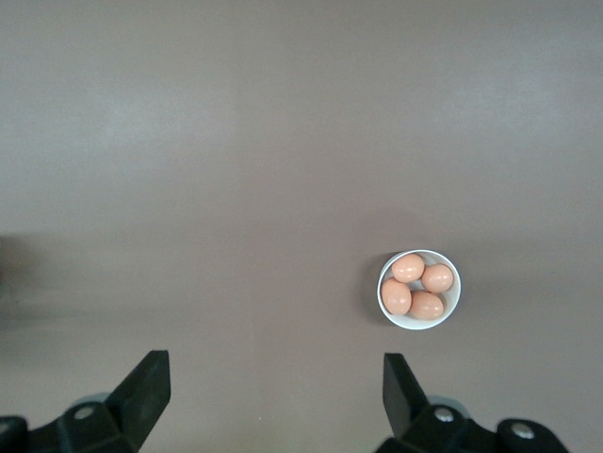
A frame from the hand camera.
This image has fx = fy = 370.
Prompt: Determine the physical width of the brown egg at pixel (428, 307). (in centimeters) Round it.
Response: 4 cm.

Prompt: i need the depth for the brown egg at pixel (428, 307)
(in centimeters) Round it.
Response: 51 cm.

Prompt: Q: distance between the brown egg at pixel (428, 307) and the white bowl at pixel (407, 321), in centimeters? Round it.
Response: 4 cm.

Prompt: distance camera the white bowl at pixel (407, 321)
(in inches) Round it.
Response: 21 in.

